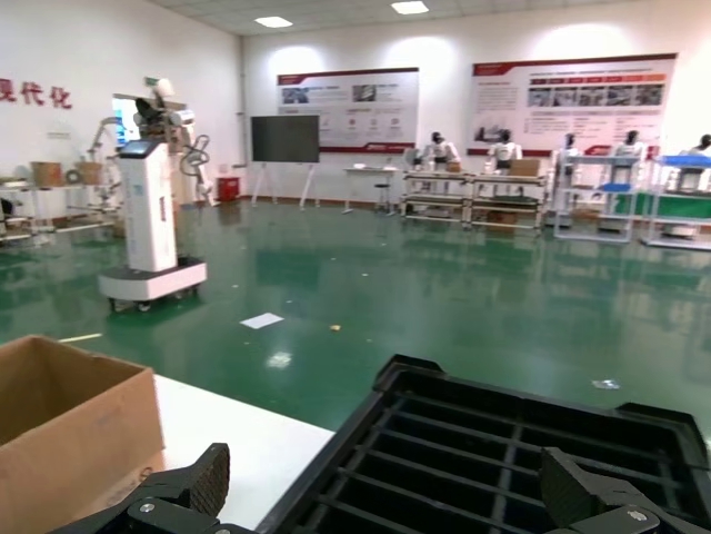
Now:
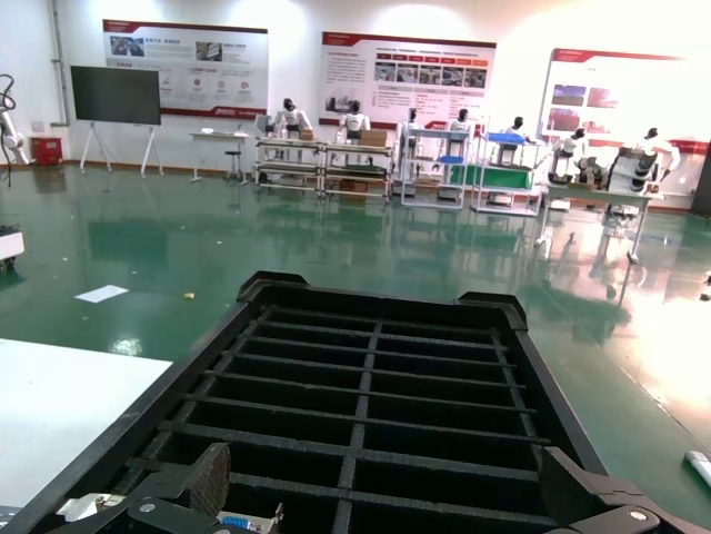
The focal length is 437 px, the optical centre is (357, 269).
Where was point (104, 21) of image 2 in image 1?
[279, 76]
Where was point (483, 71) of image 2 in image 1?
[659, 86]
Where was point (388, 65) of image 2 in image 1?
[543, 90]
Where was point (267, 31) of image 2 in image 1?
[418, 69]
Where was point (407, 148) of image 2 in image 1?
[562, 176]
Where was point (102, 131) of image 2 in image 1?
[271, 170]
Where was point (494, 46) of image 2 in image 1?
[675, 56]
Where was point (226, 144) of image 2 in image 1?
[375, 177]
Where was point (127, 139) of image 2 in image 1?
[290, 176]
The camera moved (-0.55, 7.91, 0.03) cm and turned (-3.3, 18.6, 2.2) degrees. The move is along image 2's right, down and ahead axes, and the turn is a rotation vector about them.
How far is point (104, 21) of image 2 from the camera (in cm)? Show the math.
In image 1: (279, 76)
Lens distortion: small
Corrected for the turn = (279, 76) rotated by (3.3, -18.6, -2.2) degrees = (103, 24)
Parallax in y = 24 - 21 = 3 px, too small to triangulate
Depth by eye ≈ 617.4 cm
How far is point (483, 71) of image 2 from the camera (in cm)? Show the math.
In image 1: (659, 86)
Lens distortion: small
Corrected for the turn = (659, 86) rotated by (3.3, -18.6, -2.2) degrees = (481, 77)
Parallax in y = 77 - 71 = 6 px, too small to triangulate
Depth by eye ≈ 575.7 cm
